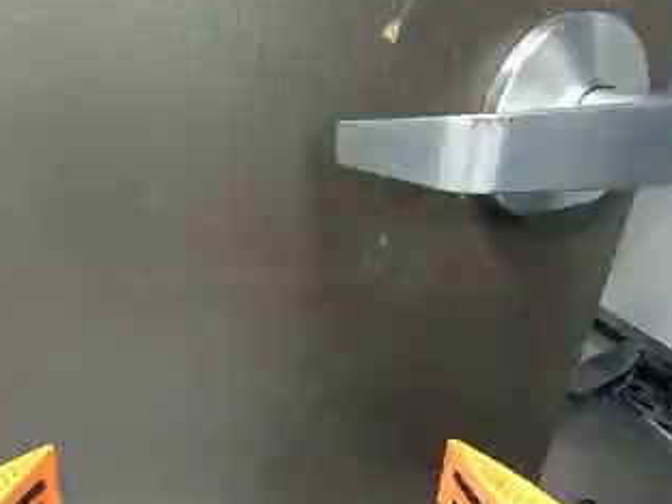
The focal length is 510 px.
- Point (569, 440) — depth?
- 108.2 cm
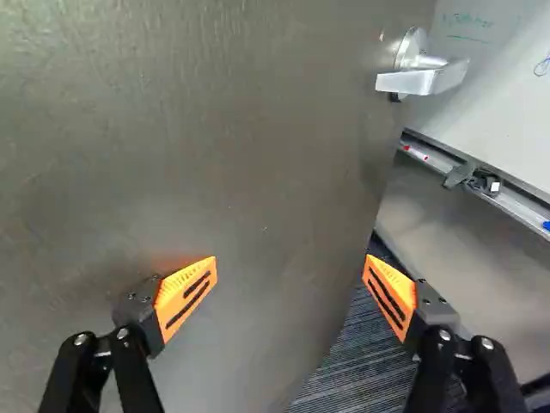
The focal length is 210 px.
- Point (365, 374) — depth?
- 82.6 cm
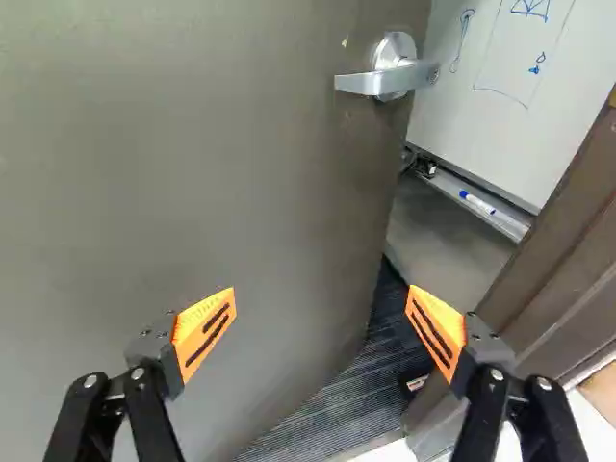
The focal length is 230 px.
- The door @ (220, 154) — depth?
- 25.5 cm
